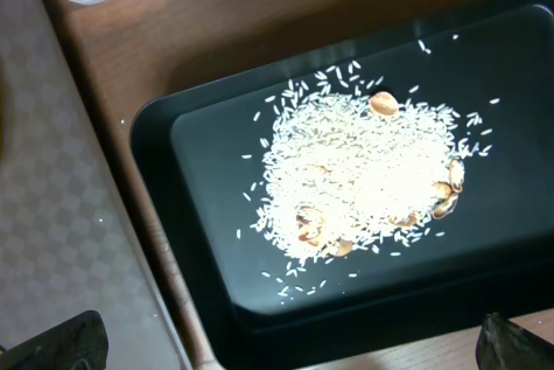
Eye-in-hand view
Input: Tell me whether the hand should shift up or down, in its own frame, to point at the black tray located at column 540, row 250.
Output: Down
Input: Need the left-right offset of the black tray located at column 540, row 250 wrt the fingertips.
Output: 17.5 centimetres right
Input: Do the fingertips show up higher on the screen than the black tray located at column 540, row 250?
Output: No
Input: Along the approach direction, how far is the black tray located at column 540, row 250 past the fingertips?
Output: Around 15.5 centimetres
